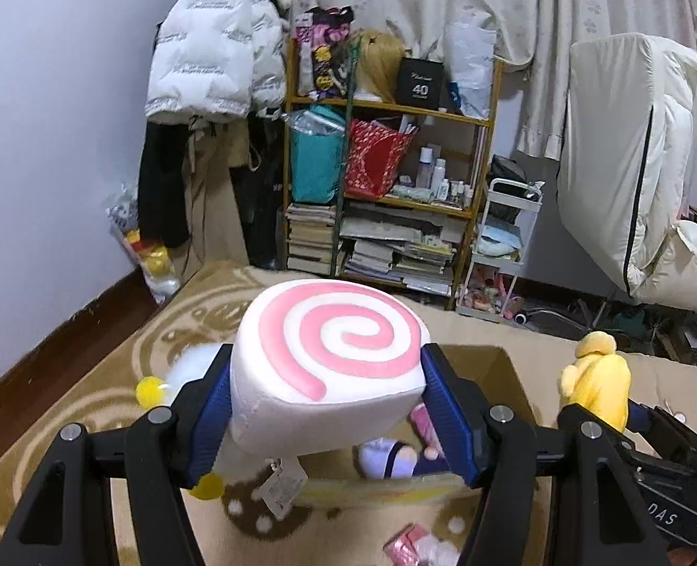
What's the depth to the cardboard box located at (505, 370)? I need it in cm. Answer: 33.5
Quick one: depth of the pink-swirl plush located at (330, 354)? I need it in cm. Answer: 9.5
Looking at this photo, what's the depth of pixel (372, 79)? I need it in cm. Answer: 93.4
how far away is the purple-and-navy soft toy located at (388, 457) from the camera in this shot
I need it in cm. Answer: 27.7
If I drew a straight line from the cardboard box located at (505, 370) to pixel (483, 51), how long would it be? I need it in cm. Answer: 98.6
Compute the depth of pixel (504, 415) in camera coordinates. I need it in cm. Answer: 7.6
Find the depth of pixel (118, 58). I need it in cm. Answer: 73.9
